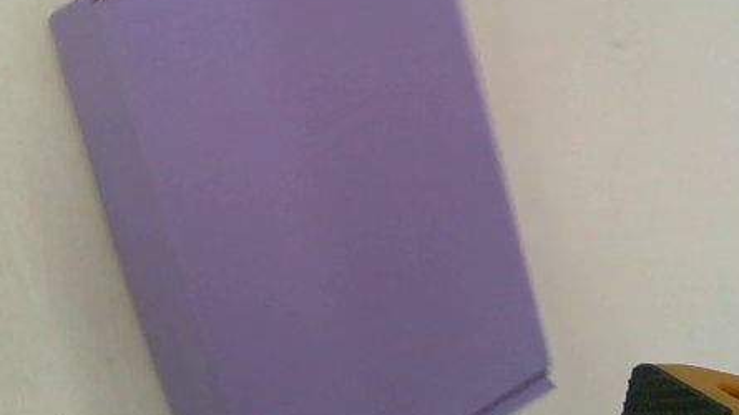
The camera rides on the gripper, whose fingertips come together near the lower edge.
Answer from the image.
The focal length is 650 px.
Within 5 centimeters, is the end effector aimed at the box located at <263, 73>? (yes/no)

yes

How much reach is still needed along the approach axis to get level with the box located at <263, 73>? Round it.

0.08 meters

